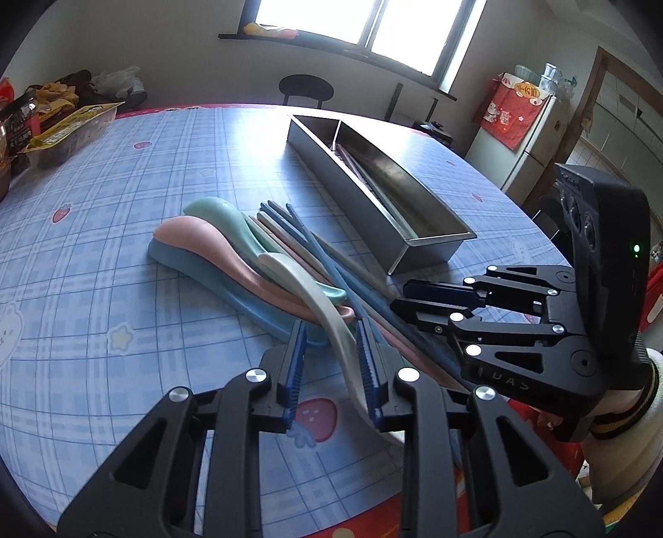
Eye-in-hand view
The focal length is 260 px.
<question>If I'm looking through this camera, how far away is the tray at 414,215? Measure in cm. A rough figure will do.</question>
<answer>approx. 27 centimetres</answer>
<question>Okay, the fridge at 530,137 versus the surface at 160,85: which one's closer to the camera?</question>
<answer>the surface at 160,85</answer>
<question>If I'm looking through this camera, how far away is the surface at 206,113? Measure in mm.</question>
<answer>approx. 373 millimetres</answer>
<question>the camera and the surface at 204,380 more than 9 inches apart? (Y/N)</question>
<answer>N</answer>
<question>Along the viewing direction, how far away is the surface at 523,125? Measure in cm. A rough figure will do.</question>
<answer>approx. 116 centimetres</answer>
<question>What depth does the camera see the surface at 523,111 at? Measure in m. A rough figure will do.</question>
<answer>approx. 1.13 metres</answer>
